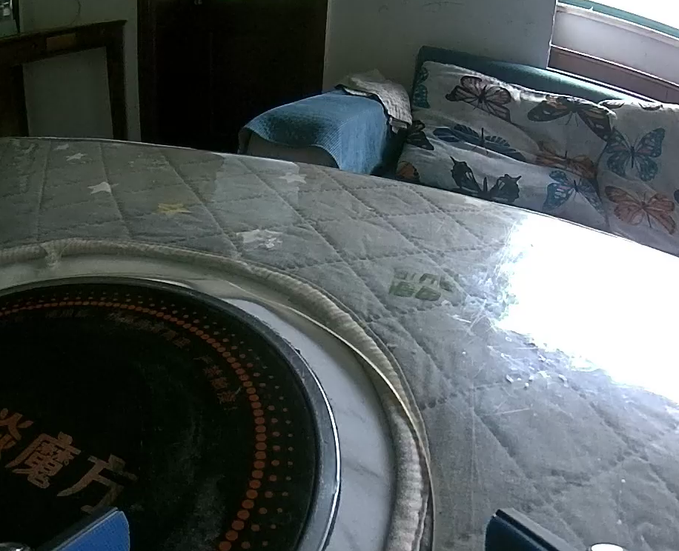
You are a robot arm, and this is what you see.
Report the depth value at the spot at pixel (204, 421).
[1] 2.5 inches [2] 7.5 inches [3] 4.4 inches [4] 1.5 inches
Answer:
2
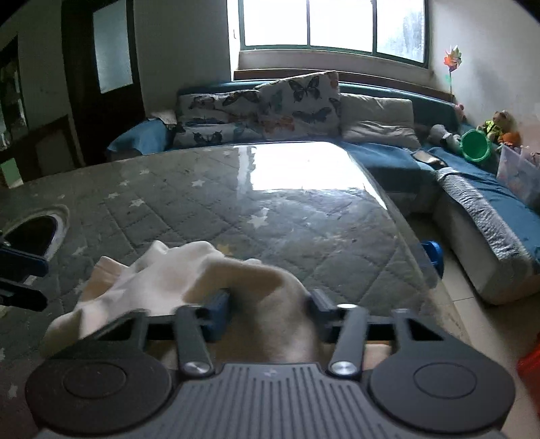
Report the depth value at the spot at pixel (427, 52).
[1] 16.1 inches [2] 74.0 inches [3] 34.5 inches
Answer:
2
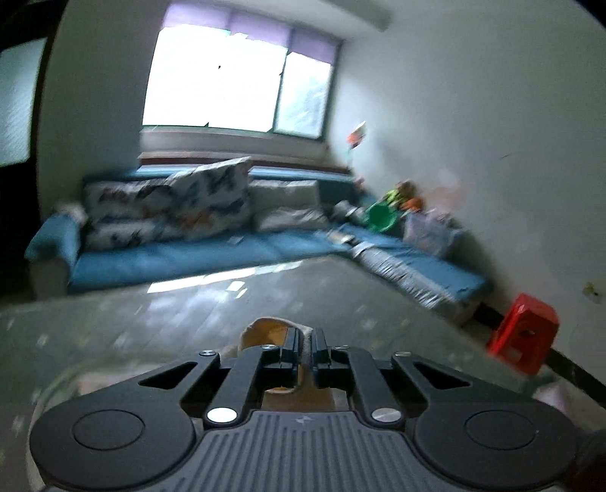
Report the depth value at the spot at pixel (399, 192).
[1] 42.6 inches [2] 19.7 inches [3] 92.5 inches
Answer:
3
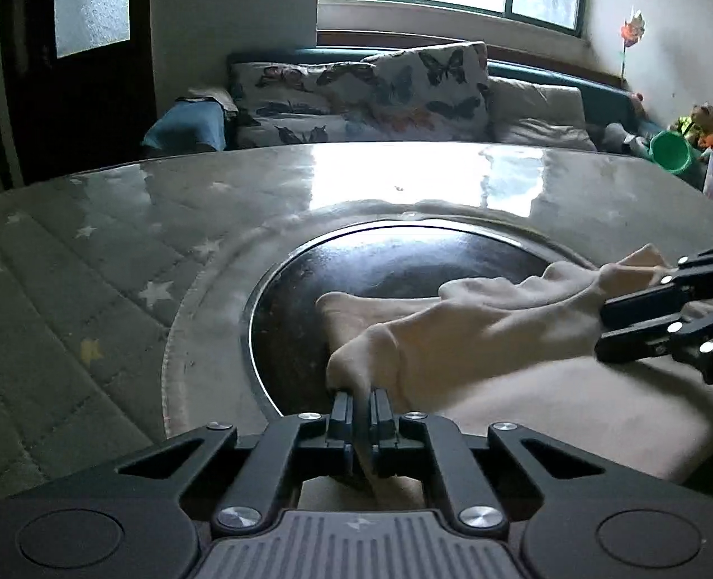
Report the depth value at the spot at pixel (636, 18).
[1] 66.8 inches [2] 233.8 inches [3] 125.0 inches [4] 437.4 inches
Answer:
1
